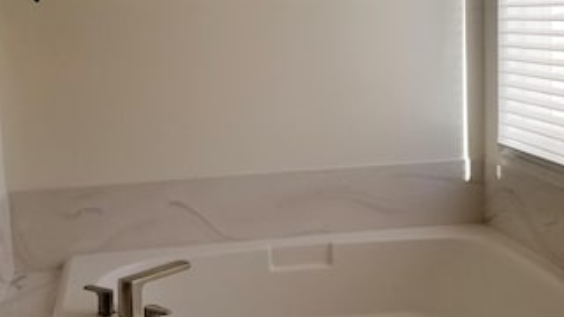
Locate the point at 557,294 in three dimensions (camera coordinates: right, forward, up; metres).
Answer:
(0.74, 2.22, -0.36)

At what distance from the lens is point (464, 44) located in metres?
2.72

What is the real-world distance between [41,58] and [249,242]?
2.91 feet

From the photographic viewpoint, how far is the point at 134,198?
2620 mm

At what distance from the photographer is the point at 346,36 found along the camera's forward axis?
8.71ft

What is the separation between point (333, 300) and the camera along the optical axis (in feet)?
8.68

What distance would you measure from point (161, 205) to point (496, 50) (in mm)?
1200

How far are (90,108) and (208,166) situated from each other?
0.42 meters

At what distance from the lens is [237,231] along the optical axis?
2.69 meters

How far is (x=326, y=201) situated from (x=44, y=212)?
36.2 inches

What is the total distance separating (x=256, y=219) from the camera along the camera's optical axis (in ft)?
8.85

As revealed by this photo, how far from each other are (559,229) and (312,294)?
0.78m

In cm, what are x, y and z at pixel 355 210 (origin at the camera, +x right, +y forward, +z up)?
(25, 276, -17)

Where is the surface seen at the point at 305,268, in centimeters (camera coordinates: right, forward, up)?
(8, 264, -35)

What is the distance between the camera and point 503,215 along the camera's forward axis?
2693mm

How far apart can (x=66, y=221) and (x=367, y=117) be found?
1039 millimetres

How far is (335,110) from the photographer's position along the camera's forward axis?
2.69m

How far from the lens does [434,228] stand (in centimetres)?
279
